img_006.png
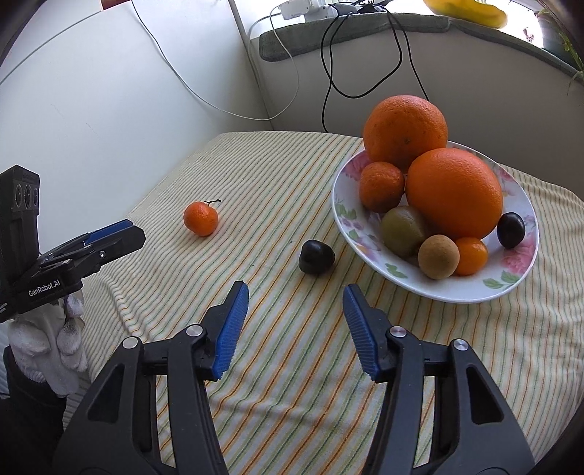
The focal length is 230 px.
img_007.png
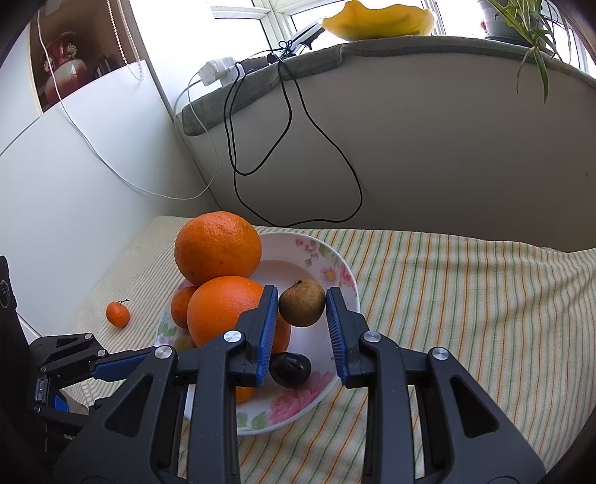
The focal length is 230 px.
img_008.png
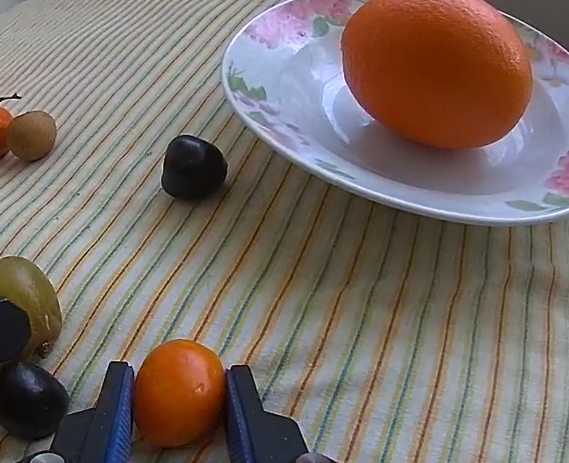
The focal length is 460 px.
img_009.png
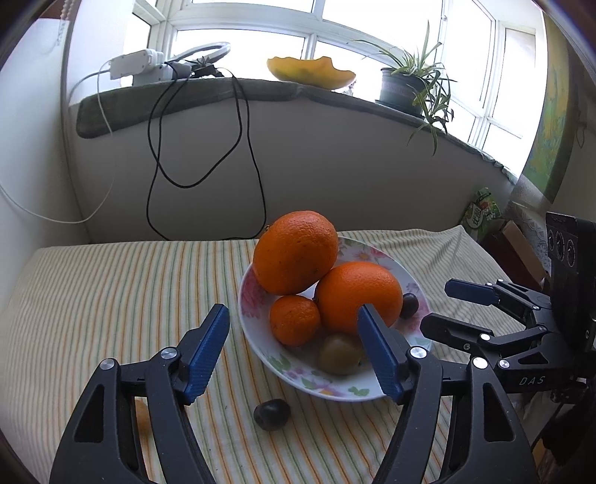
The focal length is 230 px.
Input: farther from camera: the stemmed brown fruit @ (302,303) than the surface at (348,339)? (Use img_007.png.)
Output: Yes
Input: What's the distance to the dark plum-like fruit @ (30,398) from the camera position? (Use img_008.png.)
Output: About 10.6 centimetres
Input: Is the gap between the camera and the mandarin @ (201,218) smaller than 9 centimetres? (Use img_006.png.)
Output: No
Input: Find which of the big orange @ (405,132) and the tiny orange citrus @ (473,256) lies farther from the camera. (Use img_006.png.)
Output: The big orange
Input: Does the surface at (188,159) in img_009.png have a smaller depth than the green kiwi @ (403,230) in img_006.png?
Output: No
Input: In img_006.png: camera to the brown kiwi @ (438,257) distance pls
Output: About 10.1 centimetres
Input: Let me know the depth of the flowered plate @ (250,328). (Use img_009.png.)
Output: About 15.7 centimetres
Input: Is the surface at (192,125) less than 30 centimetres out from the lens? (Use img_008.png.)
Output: Yes
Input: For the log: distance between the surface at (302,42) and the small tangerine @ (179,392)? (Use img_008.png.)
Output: About 18.2 centimetres
